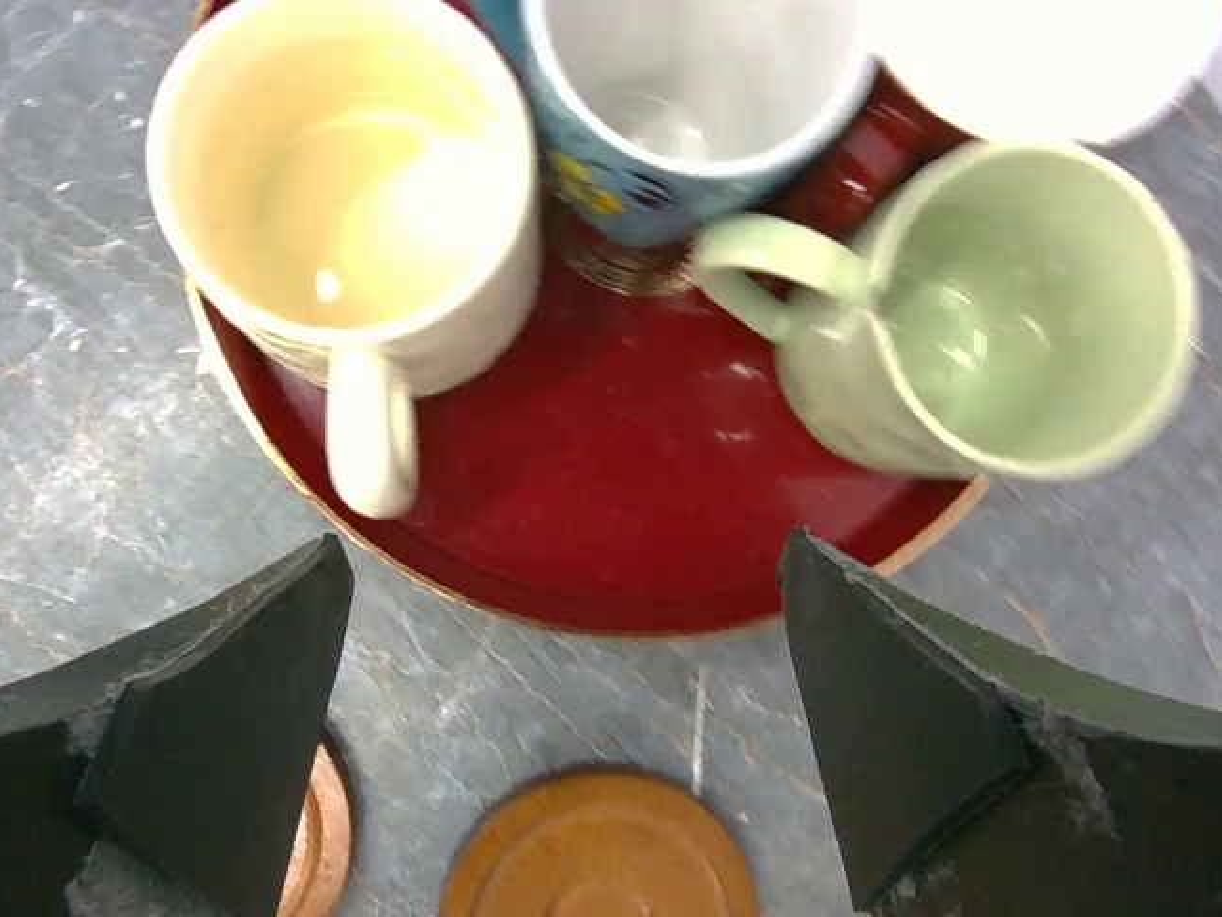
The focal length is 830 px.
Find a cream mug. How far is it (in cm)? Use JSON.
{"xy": [342, 151], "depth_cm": 22.6}
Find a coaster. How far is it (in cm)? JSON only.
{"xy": [602, 845], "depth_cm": 27.6}
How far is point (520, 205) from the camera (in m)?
0.200
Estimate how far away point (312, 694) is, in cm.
12.5
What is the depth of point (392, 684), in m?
0.281
